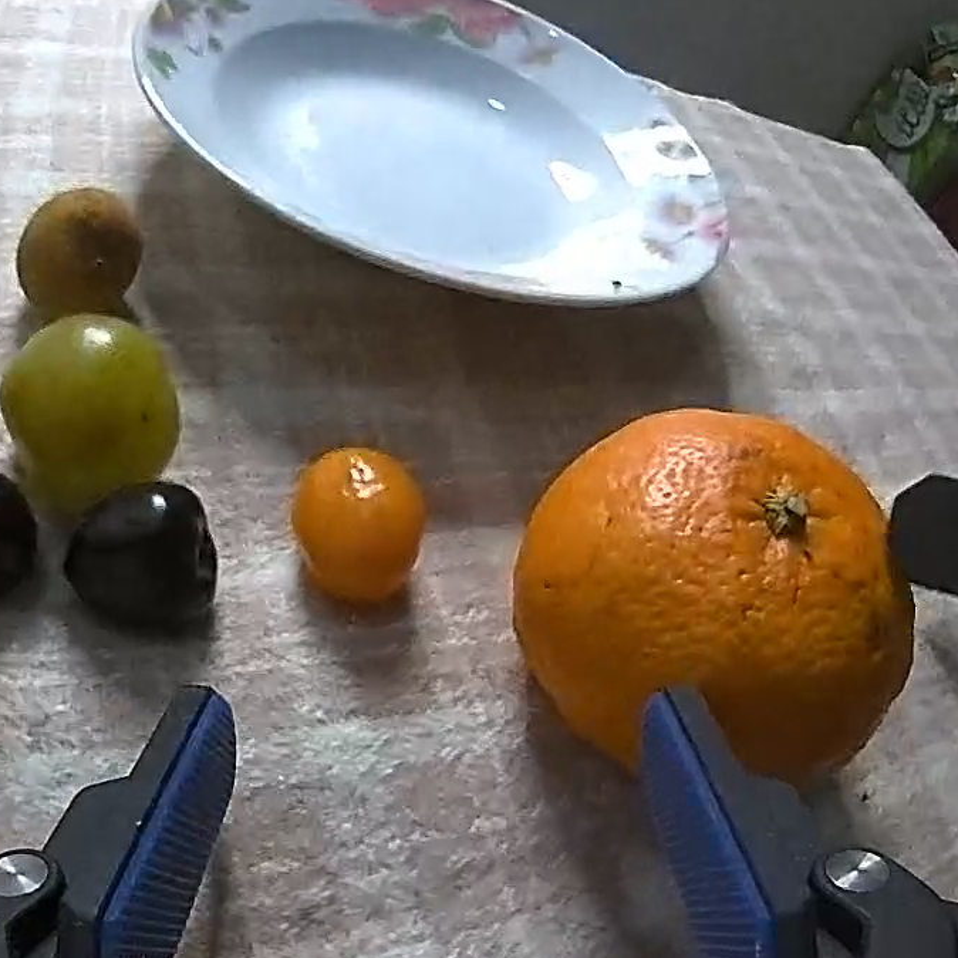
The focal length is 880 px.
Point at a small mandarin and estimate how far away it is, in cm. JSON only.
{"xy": [360, 510], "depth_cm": 15.1}
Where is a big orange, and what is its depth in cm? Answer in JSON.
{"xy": [708, 549], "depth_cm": 12.8}
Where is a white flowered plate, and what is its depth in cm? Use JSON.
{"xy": [415, 120], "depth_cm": 26.6}
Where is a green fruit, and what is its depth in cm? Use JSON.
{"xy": [91, 414], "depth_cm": 13.8}
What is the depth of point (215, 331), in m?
0.193
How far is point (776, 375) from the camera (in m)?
0.268
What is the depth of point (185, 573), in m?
0.138
